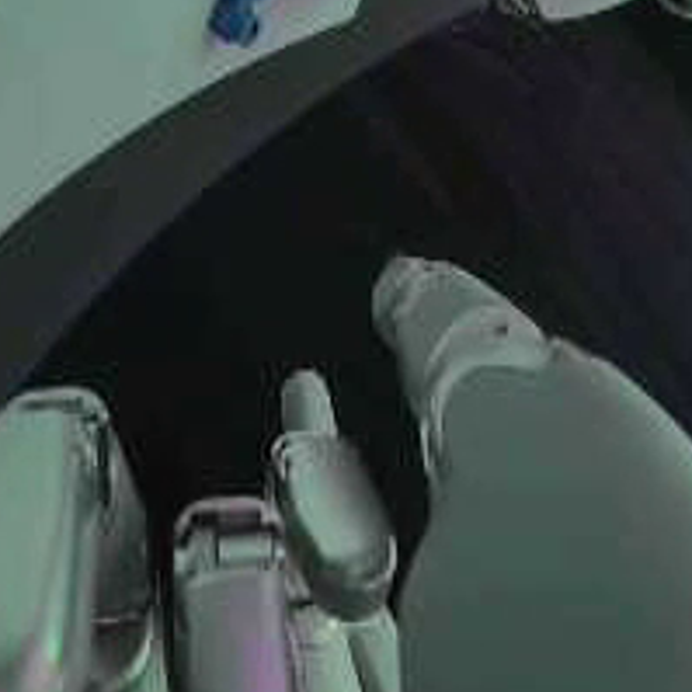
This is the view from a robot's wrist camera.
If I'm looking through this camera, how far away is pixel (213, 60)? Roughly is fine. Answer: 25 cm
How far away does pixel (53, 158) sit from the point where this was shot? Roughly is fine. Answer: 19 cm
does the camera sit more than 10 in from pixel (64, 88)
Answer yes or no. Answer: no
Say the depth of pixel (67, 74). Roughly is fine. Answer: 17 cm
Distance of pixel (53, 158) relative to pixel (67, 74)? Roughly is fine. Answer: 3 cm
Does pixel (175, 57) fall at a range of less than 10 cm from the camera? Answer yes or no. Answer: no
